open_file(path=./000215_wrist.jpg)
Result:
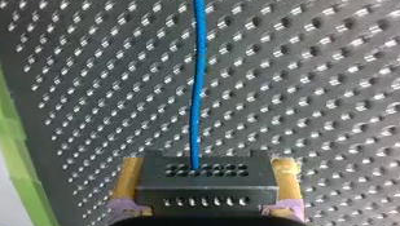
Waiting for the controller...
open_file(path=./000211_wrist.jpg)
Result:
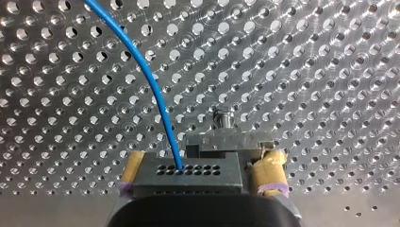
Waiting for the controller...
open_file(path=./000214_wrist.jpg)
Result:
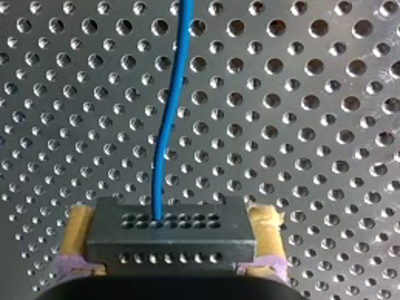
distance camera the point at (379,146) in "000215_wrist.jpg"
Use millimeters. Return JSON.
{"result_mm": 297}
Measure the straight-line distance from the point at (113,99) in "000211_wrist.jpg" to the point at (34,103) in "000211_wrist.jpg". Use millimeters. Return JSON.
{"result_mm": 72}
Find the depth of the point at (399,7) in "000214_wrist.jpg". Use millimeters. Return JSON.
{"result_mm": 223}
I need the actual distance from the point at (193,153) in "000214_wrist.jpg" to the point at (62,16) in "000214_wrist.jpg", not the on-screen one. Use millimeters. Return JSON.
{"result_mm": 110}
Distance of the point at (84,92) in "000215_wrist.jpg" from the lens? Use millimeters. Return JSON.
{"result_mm": 358}
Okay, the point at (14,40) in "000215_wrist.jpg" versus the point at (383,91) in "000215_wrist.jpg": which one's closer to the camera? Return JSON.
{"result": "point at (383,91) in \"000215_wrist.jpg\""}
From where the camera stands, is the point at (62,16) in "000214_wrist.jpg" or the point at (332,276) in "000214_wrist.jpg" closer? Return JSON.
{"result": "point at (62,16) in \"000214_wrist.jpg\""}
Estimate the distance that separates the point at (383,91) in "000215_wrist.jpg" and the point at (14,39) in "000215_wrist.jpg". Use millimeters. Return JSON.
{"result_mm": 304}
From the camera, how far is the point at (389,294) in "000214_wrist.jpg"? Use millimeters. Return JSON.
{"result_mm": 323}
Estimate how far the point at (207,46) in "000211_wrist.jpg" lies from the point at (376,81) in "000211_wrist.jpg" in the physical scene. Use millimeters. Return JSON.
{"result_mm": 144}
